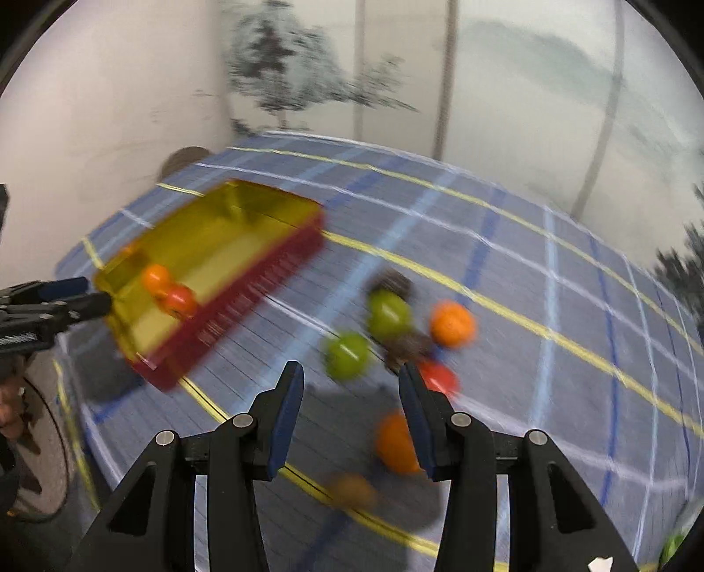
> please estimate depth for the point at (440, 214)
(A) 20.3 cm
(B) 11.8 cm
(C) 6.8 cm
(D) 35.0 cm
(D)
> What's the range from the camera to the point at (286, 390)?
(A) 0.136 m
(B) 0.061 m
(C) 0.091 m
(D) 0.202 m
(C)
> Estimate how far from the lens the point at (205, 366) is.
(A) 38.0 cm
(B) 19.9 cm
(B)
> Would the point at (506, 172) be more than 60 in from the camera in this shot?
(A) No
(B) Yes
(A)
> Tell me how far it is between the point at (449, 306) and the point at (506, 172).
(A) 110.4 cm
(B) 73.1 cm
(B)
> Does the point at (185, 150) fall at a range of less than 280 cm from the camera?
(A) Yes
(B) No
(A)
